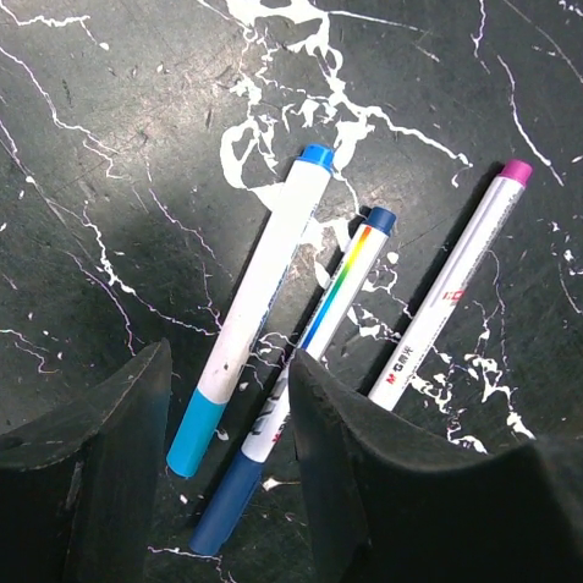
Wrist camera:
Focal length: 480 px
Relative to the end effector, the blue cap near column 317, row 153 falls on the right.
Counting only the direction the gripper points, the blue cap near column 317, row 153 is ahead of the jaw tips by 53mm.
